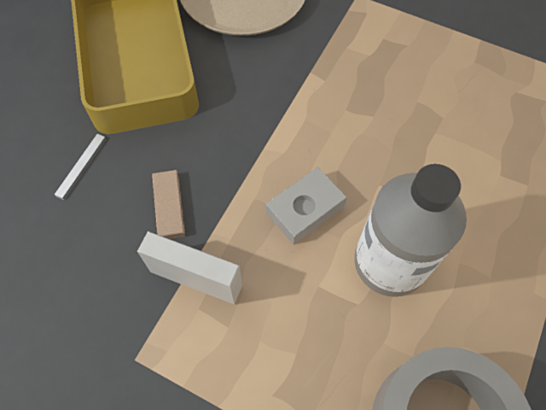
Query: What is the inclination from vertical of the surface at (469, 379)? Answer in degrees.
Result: 0°
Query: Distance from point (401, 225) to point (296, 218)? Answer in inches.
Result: 5.1 inches
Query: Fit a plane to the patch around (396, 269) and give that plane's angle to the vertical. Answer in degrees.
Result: 0°
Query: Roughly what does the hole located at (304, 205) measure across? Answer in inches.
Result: 0.8 inches
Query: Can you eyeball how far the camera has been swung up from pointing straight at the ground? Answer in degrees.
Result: 26°
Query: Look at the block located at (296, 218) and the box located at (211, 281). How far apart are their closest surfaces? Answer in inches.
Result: 2.4 inches
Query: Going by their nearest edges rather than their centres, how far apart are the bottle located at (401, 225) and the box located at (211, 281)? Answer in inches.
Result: 4.1 inches
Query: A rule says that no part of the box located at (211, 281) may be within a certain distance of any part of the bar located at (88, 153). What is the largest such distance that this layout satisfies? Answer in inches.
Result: 4.4 inches
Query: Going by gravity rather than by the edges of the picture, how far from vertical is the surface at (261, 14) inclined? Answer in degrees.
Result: 90°
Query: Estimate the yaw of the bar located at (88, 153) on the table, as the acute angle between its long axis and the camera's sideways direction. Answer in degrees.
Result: 66°
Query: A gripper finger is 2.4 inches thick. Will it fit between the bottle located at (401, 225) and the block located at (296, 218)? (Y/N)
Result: N
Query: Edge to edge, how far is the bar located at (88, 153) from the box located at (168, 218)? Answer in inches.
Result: 2.7 inches
